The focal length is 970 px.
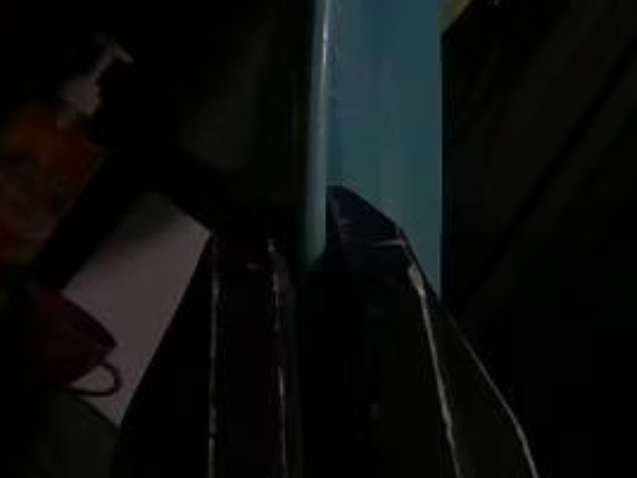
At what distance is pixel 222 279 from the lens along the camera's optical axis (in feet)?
0.284

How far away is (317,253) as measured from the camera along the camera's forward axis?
3.68 inches

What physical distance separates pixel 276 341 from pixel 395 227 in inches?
0.74

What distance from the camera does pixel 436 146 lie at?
0.797ft

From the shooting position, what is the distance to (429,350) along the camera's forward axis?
0.079 meters

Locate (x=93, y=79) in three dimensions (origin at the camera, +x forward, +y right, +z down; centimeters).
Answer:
(78.2, -18.8, -13.2)

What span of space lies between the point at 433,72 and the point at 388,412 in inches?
6.89

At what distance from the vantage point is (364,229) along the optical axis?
0.091 meters

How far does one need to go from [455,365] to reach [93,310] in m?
0.823

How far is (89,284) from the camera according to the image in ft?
2.892

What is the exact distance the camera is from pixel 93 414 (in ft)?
2.646

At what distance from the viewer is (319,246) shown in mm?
94

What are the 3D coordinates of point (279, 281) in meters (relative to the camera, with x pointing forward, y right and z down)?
(0.087, -0.004, 0.004)

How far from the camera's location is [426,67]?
234 millimetres

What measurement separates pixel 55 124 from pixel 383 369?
2.329 ft

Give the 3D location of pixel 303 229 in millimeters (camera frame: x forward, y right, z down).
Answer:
(95, -2, -1)

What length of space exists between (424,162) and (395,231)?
14.7cm
